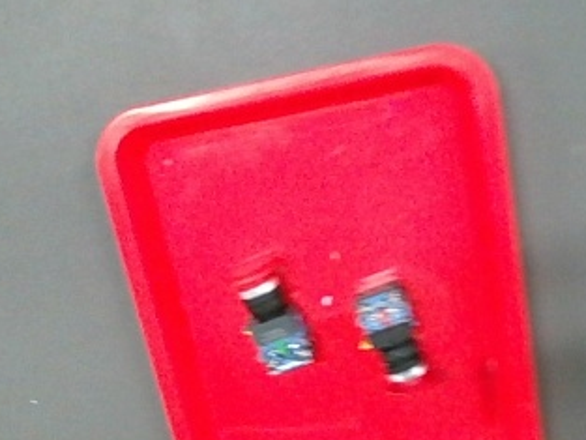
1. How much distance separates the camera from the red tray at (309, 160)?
approximately 50.9 centimeters
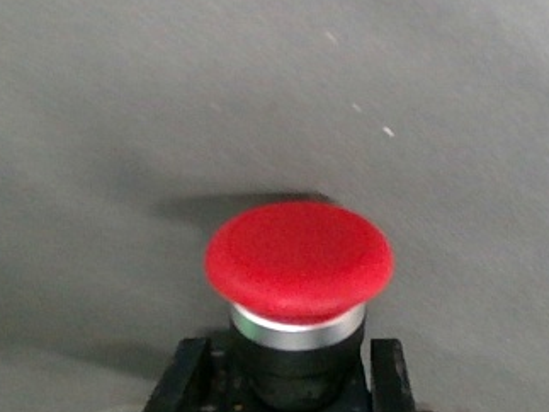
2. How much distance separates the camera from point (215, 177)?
approximately 15.5 centimeters
